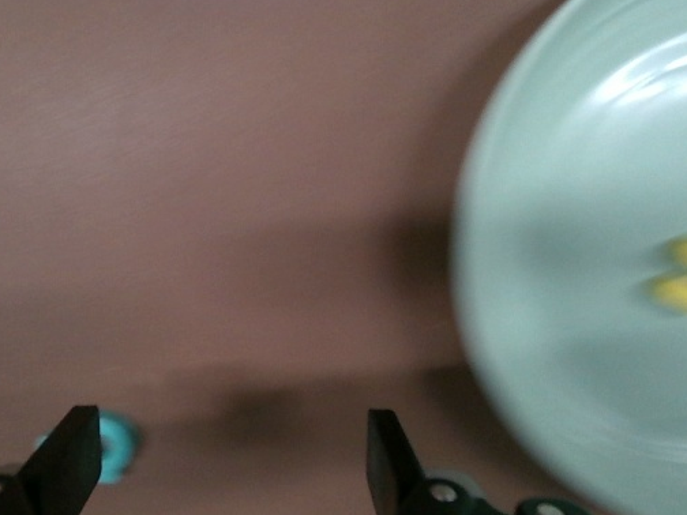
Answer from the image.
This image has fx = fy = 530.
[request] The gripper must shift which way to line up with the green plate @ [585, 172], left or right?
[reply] Right.
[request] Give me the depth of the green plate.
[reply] Approximately 0.177 metres.
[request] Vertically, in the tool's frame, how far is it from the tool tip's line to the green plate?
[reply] Up 0.079 metres.
